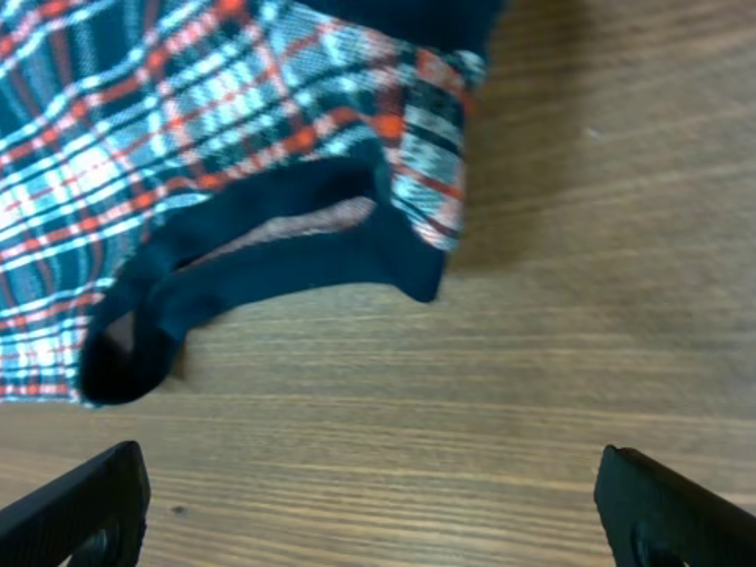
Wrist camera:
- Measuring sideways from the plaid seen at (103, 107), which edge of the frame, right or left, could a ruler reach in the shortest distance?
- left
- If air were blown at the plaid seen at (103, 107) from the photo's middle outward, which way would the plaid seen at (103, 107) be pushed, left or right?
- left
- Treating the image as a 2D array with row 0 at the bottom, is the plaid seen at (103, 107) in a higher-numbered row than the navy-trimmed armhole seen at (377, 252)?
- yes
